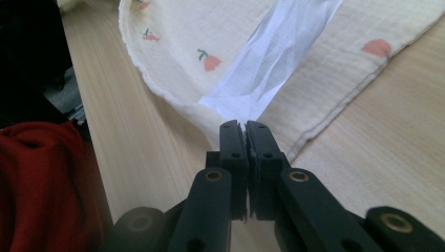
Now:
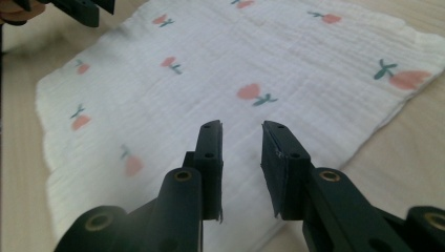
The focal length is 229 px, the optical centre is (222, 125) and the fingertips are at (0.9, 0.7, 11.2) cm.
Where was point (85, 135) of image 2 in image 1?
[160, 45]
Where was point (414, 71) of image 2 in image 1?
out of view
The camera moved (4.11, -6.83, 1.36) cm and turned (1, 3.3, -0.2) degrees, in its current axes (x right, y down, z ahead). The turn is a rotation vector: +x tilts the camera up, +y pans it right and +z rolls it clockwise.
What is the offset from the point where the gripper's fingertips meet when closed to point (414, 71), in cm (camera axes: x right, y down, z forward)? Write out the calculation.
In image 1: out of view, so can't triangulate
Estimated depth ≈ 14.4 cm
Right of the camera = (x - centre x) * depth / focal length = (414 - 222) * 14.4 / 229 = 12.1 cm
Down from the camera = (y - centre y) * depth / focal length = (71 - 125) * 14.4 / 229 = -3.4 cm
Offset = (right, down, depth) - fingertips = (12.1, -3.4, 14.4) - (0.9, 0.7, 11.2) = (11.2, -4.1, 3.2) cm
Between the fingers? no
